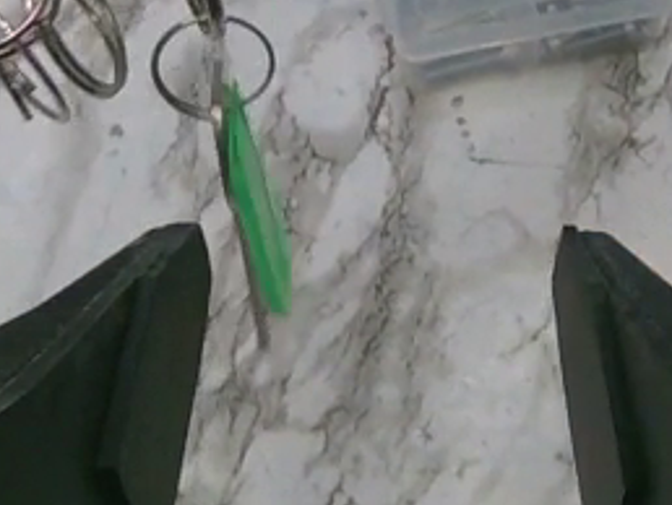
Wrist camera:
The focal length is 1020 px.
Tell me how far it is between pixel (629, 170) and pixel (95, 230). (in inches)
9.8 inches.
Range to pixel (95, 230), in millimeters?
484 millimeters.
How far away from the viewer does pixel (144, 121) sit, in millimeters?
510 millimeters.
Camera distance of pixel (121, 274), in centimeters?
12.5 centimeters.
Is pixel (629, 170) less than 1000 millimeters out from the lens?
Yes.
